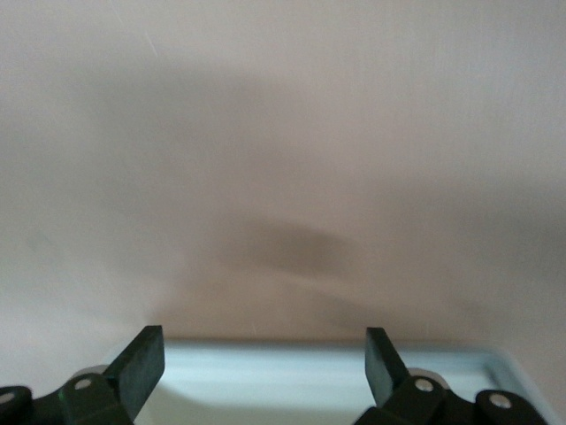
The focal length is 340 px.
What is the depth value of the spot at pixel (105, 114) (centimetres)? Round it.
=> 21cm
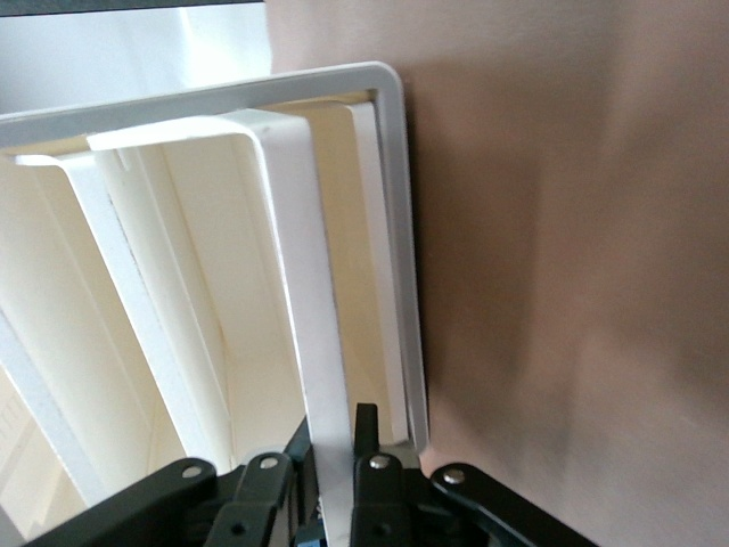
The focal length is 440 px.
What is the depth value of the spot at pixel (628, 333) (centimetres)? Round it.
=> 14cm
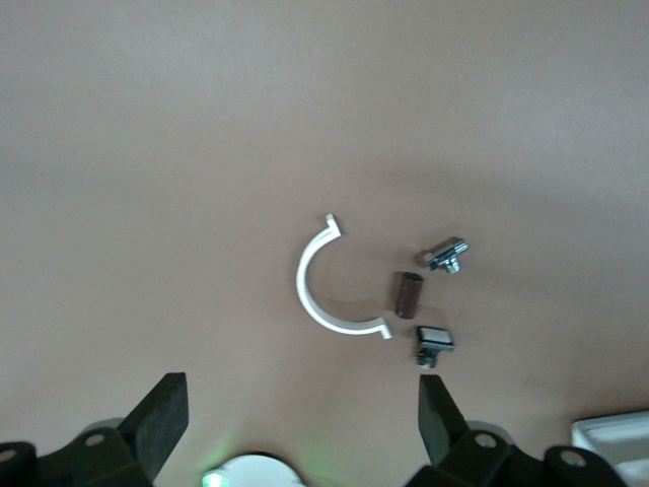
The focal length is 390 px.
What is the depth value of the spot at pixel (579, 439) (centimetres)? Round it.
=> 61cm
